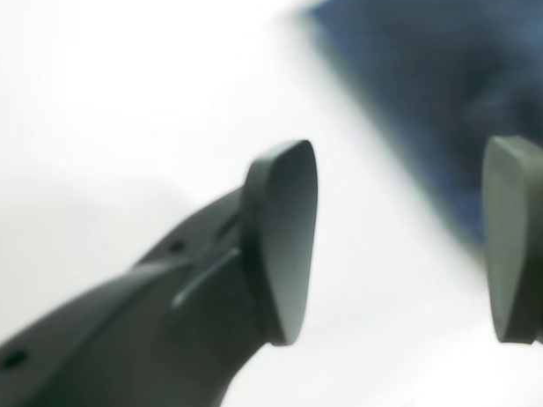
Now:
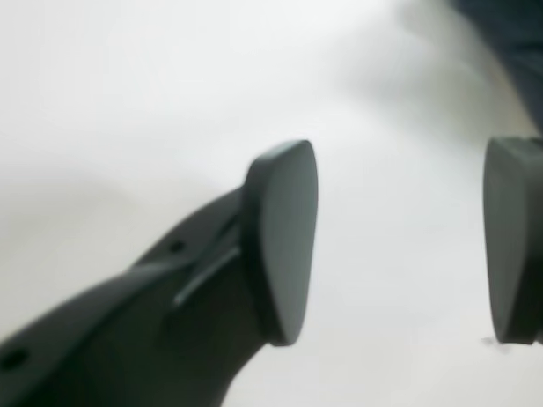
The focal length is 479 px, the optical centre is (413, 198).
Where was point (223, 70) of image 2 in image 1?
[32, 143]
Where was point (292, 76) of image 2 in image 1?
[121, 149]
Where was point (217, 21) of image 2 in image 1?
[28, 86]
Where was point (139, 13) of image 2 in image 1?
out of view
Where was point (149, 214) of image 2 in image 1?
out of view
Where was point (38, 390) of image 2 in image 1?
on the gripper
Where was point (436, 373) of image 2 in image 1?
out of view
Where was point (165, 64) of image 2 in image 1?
out of view
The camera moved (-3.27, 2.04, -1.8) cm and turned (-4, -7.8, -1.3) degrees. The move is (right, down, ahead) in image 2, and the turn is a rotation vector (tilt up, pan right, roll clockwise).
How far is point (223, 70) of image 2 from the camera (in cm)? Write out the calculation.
Same point in image 1: (32, 143)
Lens distortion: small
With the camera's turn undone = (32, 143) rotated by (4, 7.8, 1.3) degrees = (127, 108)
Shift in x = 127 - 223 = -96 px
Pixels from centre = 127 - 413 = -286 px
Depth = (focal length * move right - pixels from centre * move ahead) / shift = (479 * (-3.27) - (-286) * (-1.8)) / (-96) = (-1566.33 - 514.8) / (-96) = -2081.13 / (-96) = 21.7 cm
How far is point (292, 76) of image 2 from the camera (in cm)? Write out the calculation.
Same point in image 1: (121, 149)
Lens distortion: small
With the camera's turn undone = (121, 149) rotated by (4, 7.8, 1.3) degrees = (203, 114)
Shift in x = 203 - 292 = -89 px
Pixels from centre = 203 - 413 = -210 px
Depth = (focal length * move right - pixels from centre * move ahead) / shift = (479 * (-3.27) - (-210) * (-1.8)) / (-89) = (-1566.33 - 378) / (-89) = -1944.33 / (-89) = 21.8 cm
